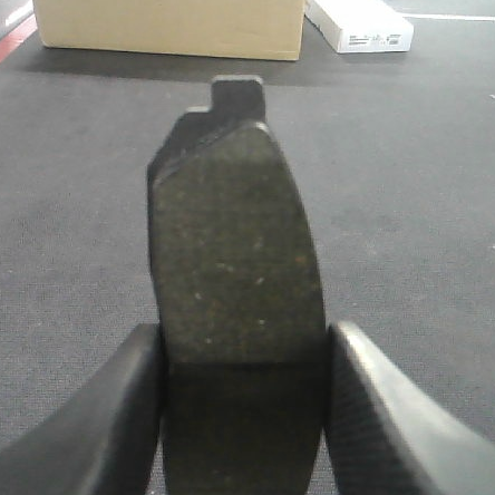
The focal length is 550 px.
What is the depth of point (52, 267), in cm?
48.4
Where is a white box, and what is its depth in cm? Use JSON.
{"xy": [352, 18], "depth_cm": 102.0}
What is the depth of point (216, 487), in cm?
12.2
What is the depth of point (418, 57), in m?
0.99
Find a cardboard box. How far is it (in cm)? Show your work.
Location: (245, 18)
Endpoints: (37, 19), (302, 19)
Size in pixels = 302 - 37 = 265 px
Real size ≈ 44.3 cm
Distance from the camera = focal length · real size / size in pixels = 550 · 44.3 / 265 = 91.9 cm
